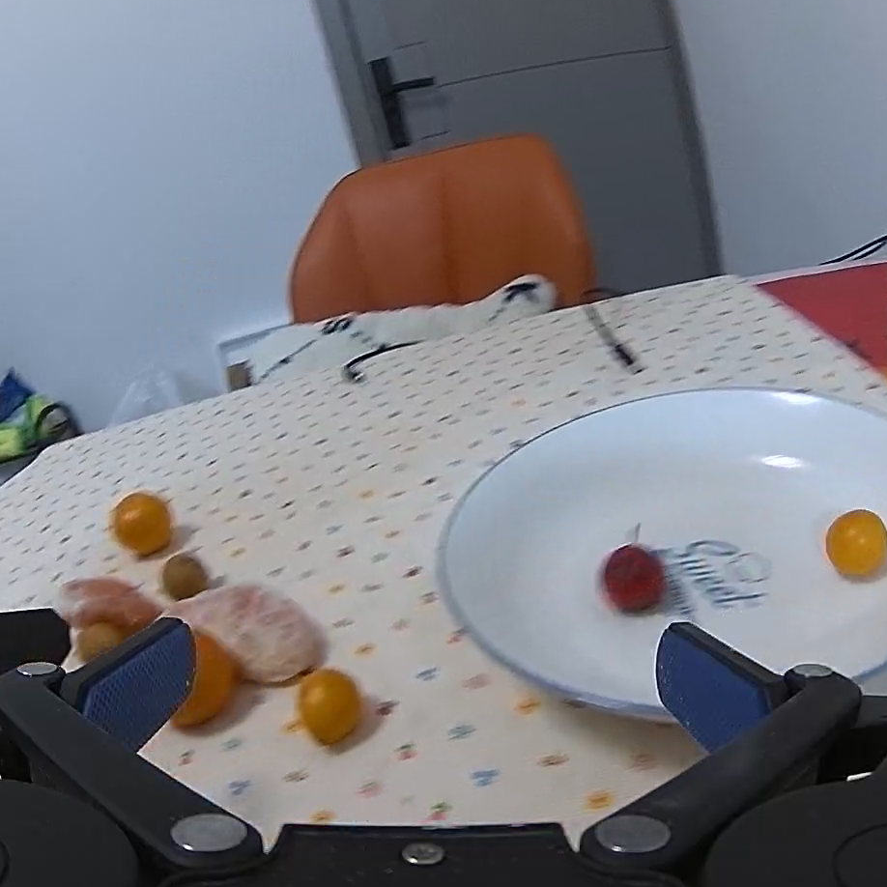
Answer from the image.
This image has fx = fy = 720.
Can you estimate how wide the small orange fruit at pixel [329, 699] actually is?
(a) 1.0 inches (b) 0.6 inches
a
What distance is there between the small orange fruit at pixel [329, 699] and the white plate at pixel [731, 480]?
(a) 2.4 inches (b) 4.3 inches (c) 7.8 inches
c
What's the distance from my viewpoint to the small orange fruit at pixel [329, 699]?
(a) 9.5 inches (b) 5.8 inches
a
